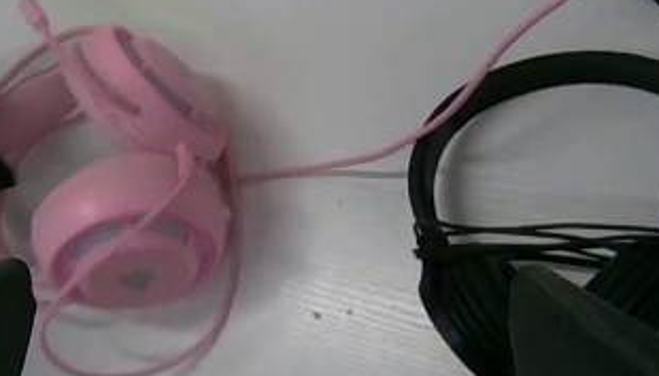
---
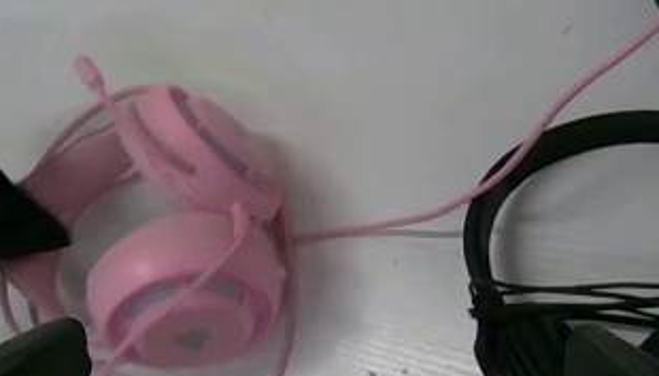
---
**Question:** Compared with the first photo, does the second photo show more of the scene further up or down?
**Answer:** up

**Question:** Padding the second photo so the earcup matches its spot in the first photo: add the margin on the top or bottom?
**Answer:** bottom

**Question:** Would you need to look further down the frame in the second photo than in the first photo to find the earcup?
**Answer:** yes

